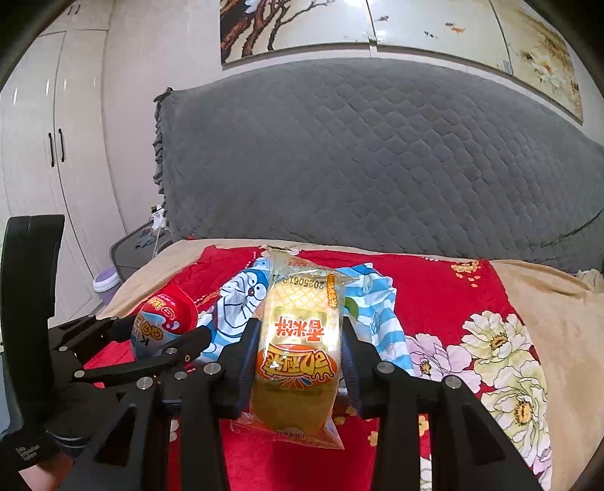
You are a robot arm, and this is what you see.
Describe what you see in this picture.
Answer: Your black gripper is around a clear-wrapped yellow snack above a bed with a red floral cover, with a red-topped container to the left, a quilted grey headboard behind, and a pale wardrobe and wall art in the background.
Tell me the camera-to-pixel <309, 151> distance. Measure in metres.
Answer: 0.605 m.
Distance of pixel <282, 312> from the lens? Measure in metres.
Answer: 0.108 m.
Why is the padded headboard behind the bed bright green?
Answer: The padded headboard isn't green; it's grey.
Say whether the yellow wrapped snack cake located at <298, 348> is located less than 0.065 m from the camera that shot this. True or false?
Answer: False.
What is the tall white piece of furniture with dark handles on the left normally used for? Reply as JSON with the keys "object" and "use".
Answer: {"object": "wardrobe", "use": "storing clothes and other belongings"}
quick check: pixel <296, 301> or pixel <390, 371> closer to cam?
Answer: Pixel <390, 371>.
